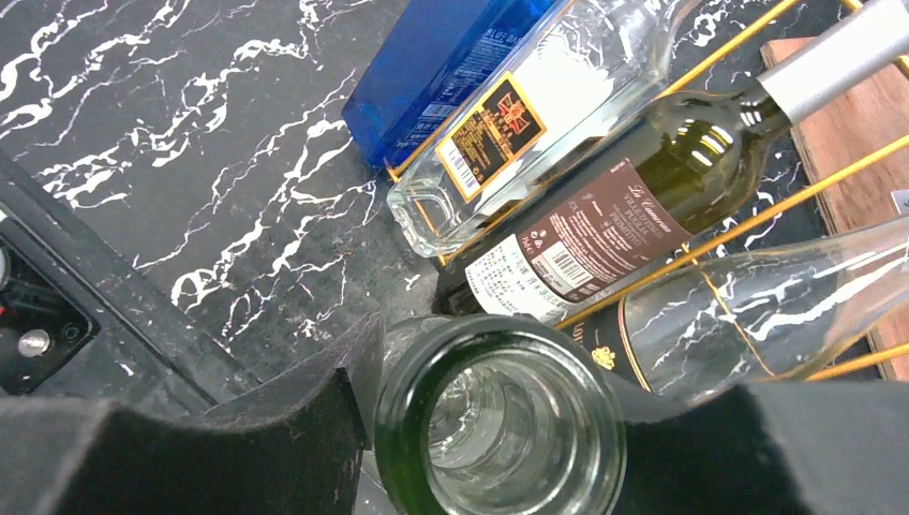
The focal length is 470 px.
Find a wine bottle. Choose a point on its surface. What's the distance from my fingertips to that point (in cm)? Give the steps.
Where the fingertips would meet: at (430, 317), depth ~ 14.9 cm
Wine bottle: at (667, 176), depth ~ 22.8 cm
Forward = object depth - fingertip depth = 22.8 - 14.9 = 7.9 cm
Right of the fingertips ~ 11.2 cm
Down from the fingertips ~ -6.0 cm
Distance = sqrt(forward**2 + right**2 + down**2) = sqrt(7.9**2 + 11.2**2 + (-6.0)**2) = 15.0 cm
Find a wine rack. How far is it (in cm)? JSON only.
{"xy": [879, 356], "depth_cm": 22.2}
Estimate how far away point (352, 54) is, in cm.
43.1
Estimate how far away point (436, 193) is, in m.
0.323
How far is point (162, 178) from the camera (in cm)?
38.5
